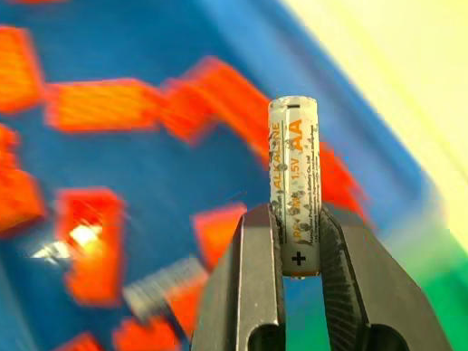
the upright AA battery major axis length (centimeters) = 5.1
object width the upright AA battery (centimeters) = 1.4
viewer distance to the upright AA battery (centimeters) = 9.6
